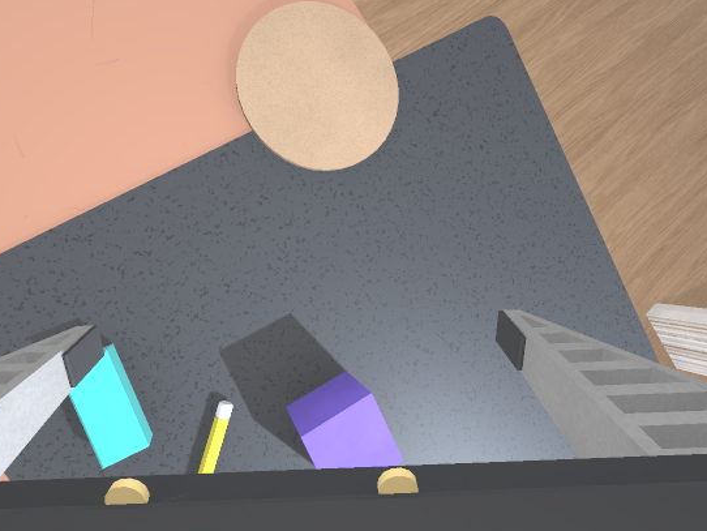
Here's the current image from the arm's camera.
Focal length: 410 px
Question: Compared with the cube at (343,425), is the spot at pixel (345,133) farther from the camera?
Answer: yes

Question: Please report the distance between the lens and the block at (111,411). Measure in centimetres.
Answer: about 20.6 centimeters

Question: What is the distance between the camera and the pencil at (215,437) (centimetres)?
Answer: about 23.3 centimeters

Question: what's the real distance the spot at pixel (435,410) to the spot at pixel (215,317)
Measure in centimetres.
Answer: about 16.0 centimeters

